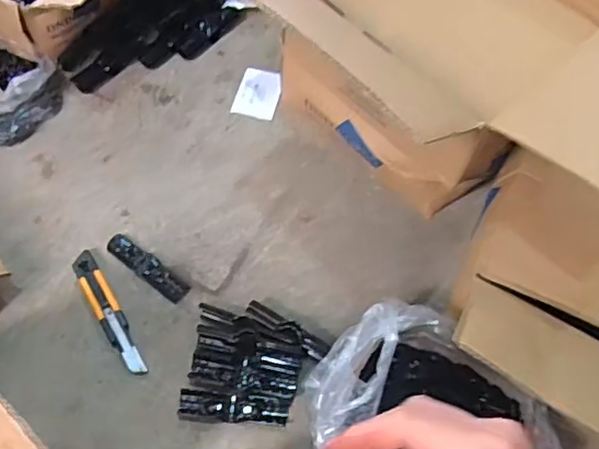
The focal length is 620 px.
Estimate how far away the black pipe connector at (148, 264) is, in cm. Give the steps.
Endpoints: (112, 237), (184, 297)
True size: about 12.6 cm
Apparent size = sqrt((184 - 112)^2 + (297 - 237)^2) = 94 px
Depth = focal length * true size / apparent size = 620 * 12.6 / 94 = 83.1 cm
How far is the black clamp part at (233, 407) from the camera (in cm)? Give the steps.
Endpoints: (178, 403), (288, 415)
True size: about 13.3 cm
Apparent size = sqrt((288 - 178)^2 + (415 - 403)^2) = 111 px
Depth = focal length * true size / apparent size = 620 * 13.3 / 111 = 74.3 cm
